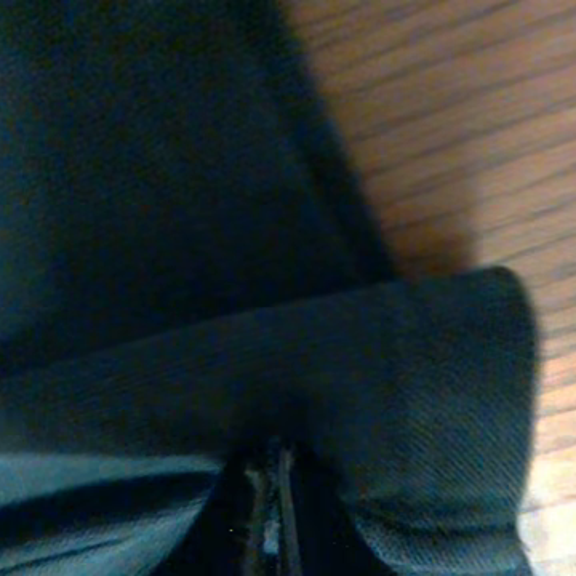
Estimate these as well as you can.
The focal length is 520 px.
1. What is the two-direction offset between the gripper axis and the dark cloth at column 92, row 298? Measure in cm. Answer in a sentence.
To center the dark cloth at column 92, row 298 on the tool axis, the gripper moves 3.0 cm to the left and 3.3 cm up.
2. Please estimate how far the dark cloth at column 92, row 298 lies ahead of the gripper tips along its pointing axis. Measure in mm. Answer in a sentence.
Only counting the approach direction, the dark cloth at column 92, row 298 is forward of the fingertip plane by 6 mm.
